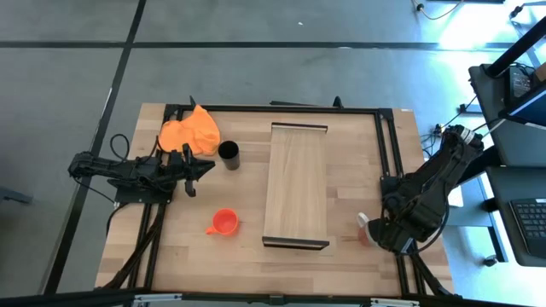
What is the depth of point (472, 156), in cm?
64.0
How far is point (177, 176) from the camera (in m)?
0.864
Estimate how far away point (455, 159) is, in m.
0.646
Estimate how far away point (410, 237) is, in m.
0.676
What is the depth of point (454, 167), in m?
0.642
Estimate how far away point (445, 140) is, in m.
0.712
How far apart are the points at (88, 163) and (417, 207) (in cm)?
96.9
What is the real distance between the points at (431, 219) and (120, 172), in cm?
88.6
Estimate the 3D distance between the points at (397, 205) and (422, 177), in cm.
15.0
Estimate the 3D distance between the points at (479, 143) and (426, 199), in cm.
22.3
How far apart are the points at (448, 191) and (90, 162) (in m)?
1.034
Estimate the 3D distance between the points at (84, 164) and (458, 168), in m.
1.072
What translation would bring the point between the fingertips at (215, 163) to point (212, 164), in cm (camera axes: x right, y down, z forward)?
-0.9, 0.2, -0.9
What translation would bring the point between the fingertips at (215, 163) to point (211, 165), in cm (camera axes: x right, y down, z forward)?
-1.1, 0.8, -1.2
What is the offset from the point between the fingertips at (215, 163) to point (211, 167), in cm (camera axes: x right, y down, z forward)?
-1.3, 1.4, -0.7
